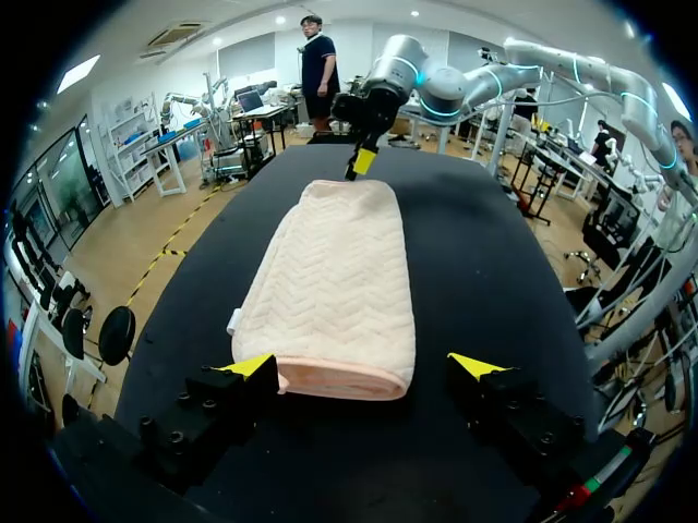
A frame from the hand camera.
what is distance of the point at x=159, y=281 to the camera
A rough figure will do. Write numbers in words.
one hundred fourteen centimetres

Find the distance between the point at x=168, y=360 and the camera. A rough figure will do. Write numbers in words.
twenty centimetres

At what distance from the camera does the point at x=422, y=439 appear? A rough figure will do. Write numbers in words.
seventeen centimetres

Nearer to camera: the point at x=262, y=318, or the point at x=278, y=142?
the point at x=262, y=318

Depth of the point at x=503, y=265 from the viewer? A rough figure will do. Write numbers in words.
thirty-three centimetres

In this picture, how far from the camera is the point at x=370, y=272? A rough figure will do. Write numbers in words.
twenty-eight centimetres

